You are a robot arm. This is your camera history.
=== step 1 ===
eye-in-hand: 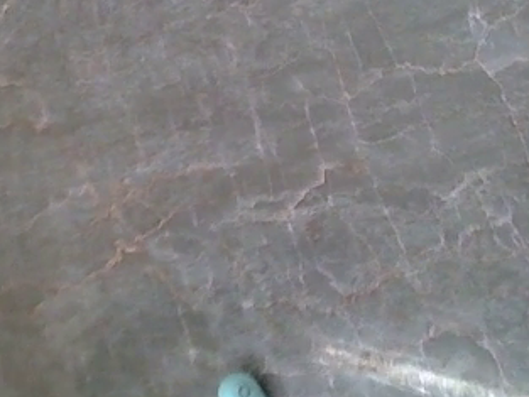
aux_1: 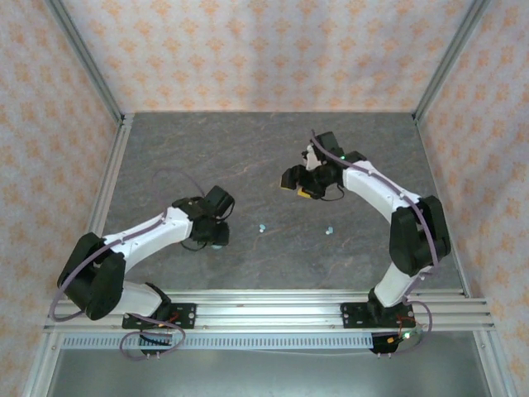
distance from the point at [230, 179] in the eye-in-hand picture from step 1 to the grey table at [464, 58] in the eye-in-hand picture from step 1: 9.1 cm
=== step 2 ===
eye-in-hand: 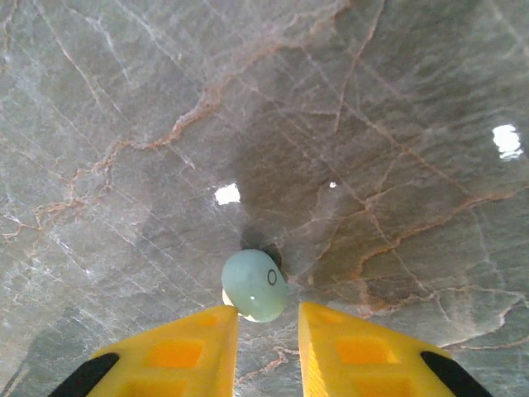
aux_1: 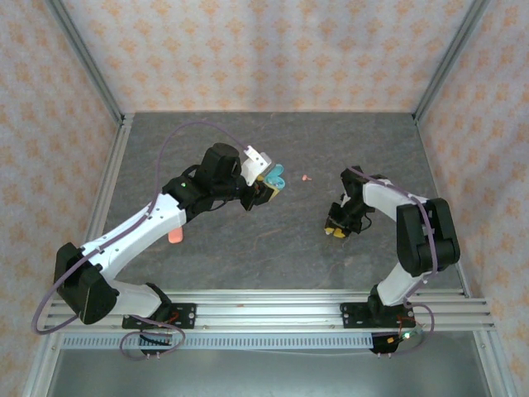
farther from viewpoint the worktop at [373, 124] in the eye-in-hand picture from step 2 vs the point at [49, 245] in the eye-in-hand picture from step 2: the point at [49, 245] in the eye-in-hand picture from step 2
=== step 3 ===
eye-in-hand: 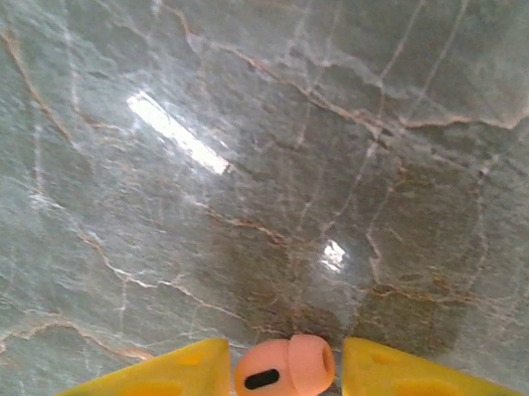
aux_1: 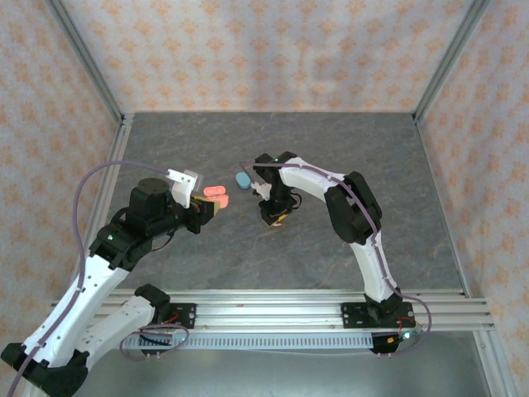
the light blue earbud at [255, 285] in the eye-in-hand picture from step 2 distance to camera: 8.5 cm
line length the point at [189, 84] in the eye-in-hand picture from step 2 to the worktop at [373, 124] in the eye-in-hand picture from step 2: 3.9 cm
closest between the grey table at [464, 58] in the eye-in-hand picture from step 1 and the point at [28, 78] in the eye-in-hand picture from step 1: the grey table at [464, 58] in the eye-in-hand picture from step 1
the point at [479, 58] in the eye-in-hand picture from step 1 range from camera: 17.6 cm
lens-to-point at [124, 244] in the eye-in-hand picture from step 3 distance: 9.3 cm
